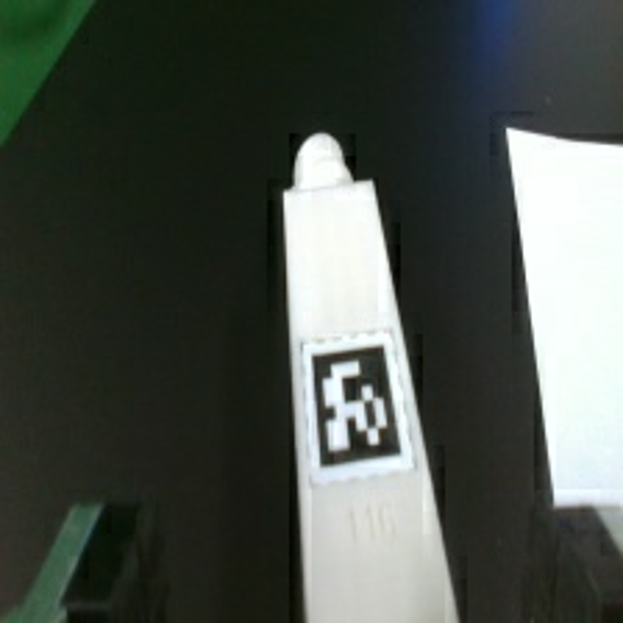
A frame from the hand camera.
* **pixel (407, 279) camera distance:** 16.8 centimeters
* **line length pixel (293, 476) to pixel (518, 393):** 7.6 centimeters
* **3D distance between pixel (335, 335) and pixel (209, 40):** 16.9 centimeters
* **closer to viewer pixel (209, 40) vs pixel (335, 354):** pixel (335, 354)
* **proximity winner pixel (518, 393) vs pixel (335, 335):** pixel (335, 335)
